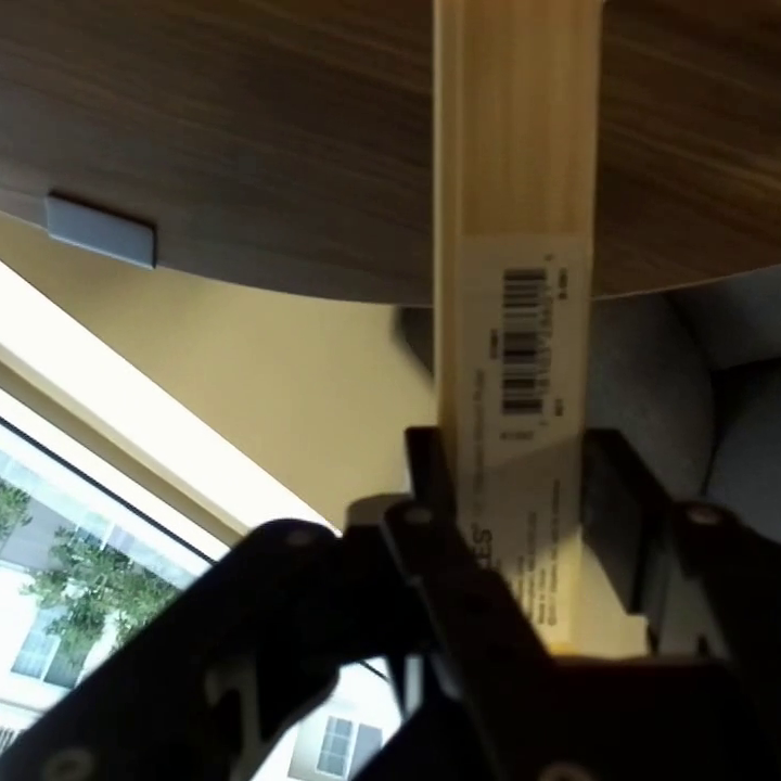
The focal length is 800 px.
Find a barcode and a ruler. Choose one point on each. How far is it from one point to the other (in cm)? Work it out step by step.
Barcode: at (526, 280), depth ≈ 15.2 cm
Ruler: at (516, 47), depth ≈ 14.2 cm
Difference across the image ≈ 4.0 cm
Depth difference = 15.2 - 14.2 = 1.0 cm
Total distance = sqrt(difference across the image^2 + depth difference^2) = sqrt(4.0^2 + 1.0^2) = 4.1 cm
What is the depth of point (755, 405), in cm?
118.9
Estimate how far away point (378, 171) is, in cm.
30.9
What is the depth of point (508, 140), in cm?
14.6
